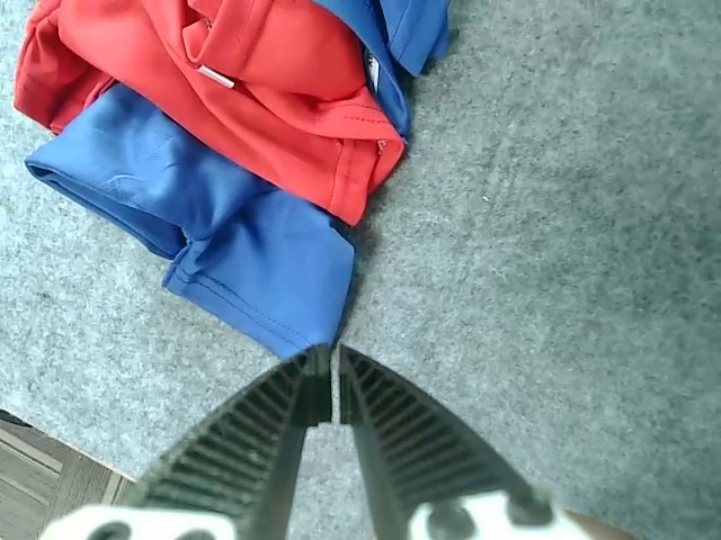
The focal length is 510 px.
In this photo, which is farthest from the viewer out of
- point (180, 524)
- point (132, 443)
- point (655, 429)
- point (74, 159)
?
point (132, 443)

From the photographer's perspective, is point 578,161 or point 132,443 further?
point 132,443

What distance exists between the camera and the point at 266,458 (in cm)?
9.1

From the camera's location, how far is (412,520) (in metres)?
0.077

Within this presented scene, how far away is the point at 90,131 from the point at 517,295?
20.8cm

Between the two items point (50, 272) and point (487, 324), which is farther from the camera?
point (50, 272)

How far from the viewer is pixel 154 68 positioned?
0.715 ft

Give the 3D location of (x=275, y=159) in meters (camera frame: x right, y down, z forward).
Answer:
(-0.038, -0.051, 0.231)

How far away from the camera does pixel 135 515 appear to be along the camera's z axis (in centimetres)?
7.4

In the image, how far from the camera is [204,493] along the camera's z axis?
82 millimetres

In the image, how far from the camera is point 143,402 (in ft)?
0.962

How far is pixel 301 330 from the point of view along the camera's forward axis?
0.260 m

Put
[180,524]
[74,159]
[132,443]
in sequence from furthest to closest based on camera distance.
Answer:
1. [132,443]
2. [74,159]
3. [180,524]

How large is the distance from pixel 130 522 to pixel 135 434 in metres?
0.249

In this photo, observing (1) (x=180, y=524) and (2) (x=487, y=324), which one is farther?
(2) (x=487, y=324)

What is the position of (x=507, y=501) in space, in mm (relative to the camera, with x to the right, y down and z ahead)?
(23, 35, 78)

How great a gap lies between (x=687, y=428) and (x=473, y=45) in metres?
0.205

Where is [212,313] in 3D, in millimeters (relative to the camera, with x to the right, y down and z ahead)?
(-81, 23, 279)

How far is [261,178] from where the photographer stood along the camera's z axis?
0.254m

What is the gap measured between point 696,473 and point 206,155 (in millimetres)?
269

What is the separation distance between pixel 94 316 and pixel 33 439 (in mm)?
1058

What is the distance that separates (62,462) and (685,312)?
1251mm

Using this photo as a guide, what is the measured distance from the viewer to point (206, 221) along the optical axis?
9.49 inches
